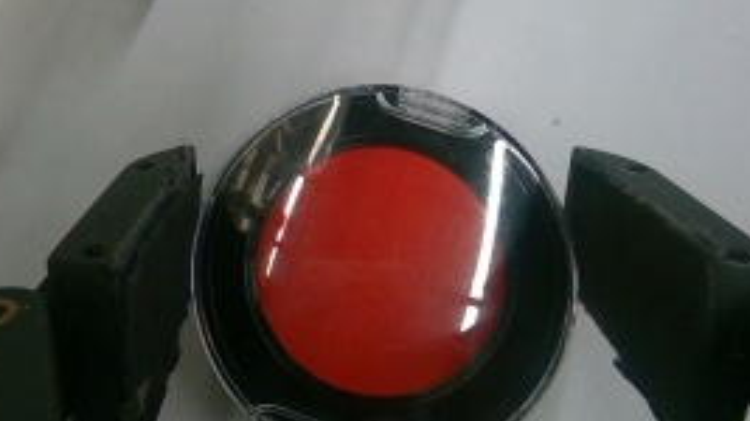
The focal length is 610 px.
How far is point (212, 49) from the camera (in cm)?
13.4
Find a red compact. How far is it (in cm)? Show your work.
Position in the image: (383, 282)
Opposite edges: (208, 208), (560, 349)
Apparent size = sqrt((560 - 208)^2 + (349 - 208)^2) = 379 px
Physical size: about 5.3 cm
Distance = focal length * physical size / apparent size = 610 * 5.3 / 379 = 8.5 cm
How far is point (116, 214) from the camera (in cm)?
7.5
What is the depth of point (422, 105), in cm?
9.3
